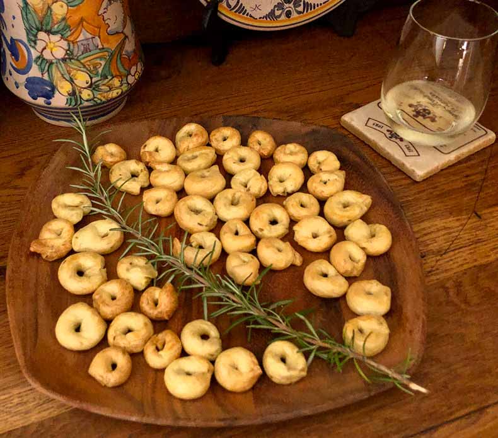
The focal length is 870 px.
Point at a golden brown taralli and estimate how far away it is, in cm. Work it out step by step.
Position in the image: (53, 239)
Opposite edges: (40, 254), (70, 222)
Apparent size = √((70 - 40)² + (254 - 222)²) = 44 px
Actual size ≈ 3.5 cm
Distance = focal length × actual size / apparent size = 870 × 3.5 / 44 = 69.2 cm
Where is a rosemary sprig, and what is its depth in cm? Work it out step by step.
Position in the image: (222, 284)
Opposite edges: (56, 140), (424, 392)
Apparent size = √((424 - 56)² + (392 - 140)²) = 446 px
Actual size ≈ 33.8 cm
Distance = focal length × actual size / apparent size = 870 × 33.8 / 446 = 65.9 cm
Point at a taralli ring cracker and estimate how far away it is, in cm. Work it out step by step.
Position in the image: (98, 237)
Opposite edges: (72, 242), (122, 232)
Apparent size = √((122 - 72)² + (242 - 232)²) = 51 px
Actual size ≈ 4.1 cm
Distance = focal length × actual size / apparent size = 870 × 4.1 / 51 = 69.9 cm
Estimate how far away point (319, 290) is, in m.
0.667
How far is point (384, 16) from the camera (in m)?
1.032
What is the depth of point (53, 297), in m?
0.672
